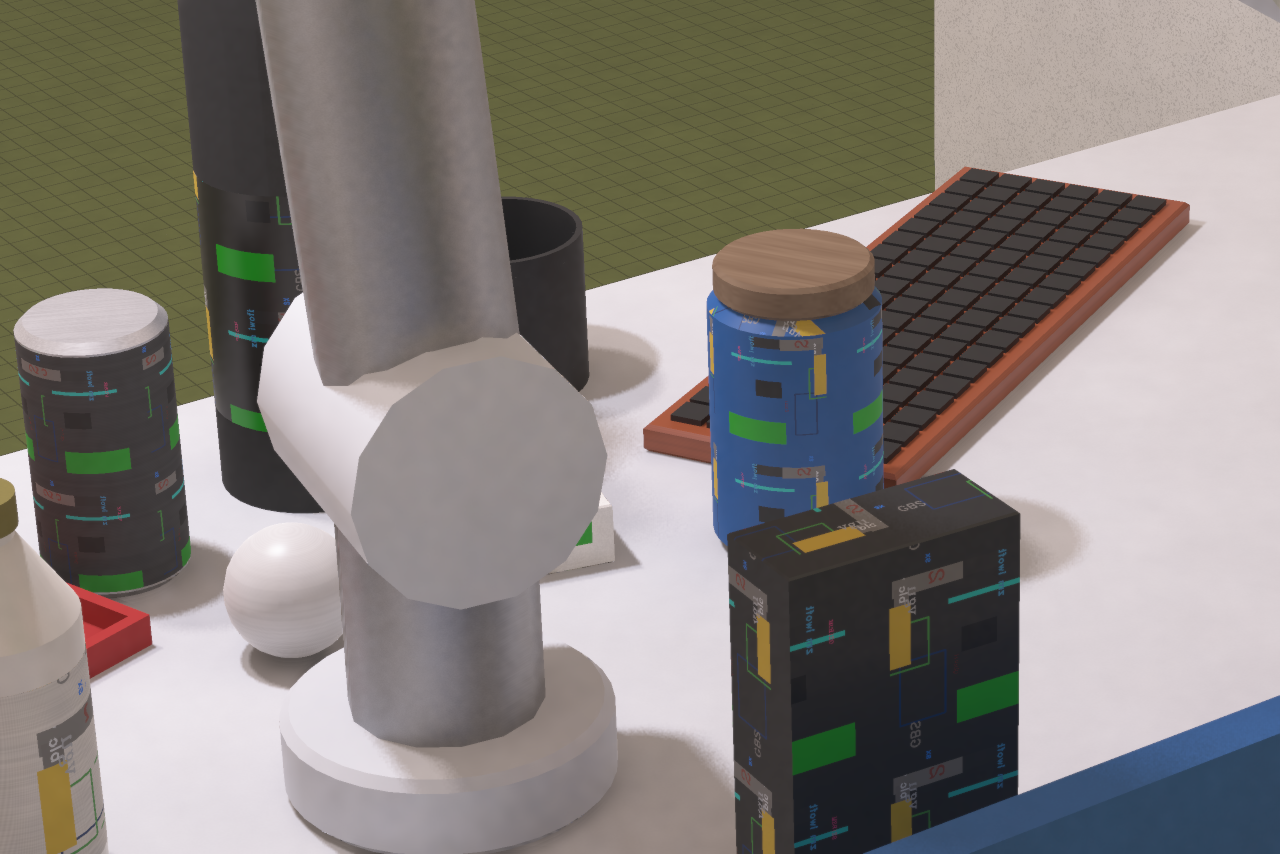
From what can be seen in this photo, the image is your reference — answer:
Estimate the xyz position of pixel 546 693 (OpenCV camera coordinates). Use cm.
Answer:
(-3.7, 10.5, 148.4)

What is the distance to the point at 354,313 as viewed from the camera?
1373 mm

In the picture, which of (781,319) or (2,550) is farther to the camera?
(781,319)

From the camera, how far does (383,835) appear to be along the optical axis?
1.44 metres

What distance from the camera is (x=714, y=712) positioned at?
153.6cm

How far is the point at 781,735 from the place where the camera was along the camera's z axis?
130.4cm

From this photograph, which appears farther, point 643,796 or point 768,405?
point 768,405

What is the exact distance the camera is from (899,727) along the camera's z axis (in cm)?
132.0

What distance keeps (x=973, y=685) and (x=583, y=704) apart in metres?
0.20

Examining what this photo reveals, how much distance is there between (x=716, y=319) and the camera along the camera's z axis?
63.49 inches

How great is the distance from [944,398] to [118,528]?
39.4 cm

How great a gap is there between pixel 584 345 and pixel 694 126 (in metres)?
2.88

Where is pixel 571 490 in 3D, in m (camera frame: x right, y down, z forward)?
(-0.025, 0.024, 1.404)

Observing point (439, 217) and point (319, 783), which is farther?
point (319, 783)

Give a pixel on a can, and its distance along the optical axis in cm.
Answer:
(104, 440), 160.9 cm

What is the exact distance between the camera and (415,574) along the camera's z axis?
1.39 m

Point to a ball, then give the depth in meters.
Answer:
(285, 590), 1.556 meters

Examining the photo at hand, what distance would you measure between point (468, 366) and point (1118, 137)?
1495 millimetres

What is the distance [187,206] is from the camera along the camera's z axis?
4503mm
